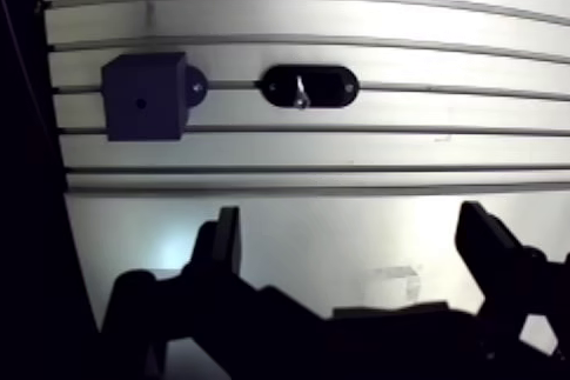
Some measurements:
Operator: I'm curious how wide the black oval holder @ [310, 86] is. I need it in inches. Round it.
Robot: 2
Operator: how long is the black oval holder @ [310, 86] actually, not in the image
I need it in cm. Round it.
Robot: 11
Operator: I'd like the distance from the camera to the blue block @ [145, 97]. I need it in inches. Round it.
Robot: 16
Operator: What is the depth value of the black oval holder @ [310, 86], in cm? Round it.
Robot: 47
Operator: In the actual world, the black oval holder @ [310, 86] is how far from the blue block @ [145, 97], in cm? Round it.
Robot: 17
